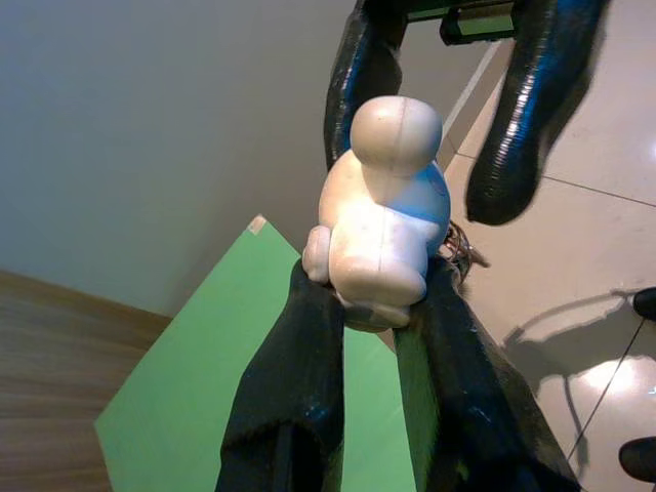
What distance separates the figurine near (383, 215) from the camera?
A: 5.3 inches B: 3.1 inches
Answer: B
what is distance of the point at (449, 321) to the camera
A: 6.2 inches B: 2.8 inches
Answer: B
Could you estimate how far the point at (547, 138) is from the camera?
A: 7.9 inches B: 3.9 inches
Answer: B
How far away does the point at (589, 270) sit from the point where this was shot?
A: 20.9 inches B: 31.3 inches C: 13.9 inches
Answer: B
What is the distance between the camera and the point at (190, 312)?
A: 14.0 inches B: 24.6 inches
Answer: B
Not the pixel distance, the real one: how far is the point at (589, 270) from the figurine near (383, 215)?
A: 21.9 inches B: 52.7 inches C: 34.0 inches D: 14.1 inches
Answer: C
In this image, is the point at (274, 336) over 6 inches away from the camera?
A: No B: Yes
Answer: A
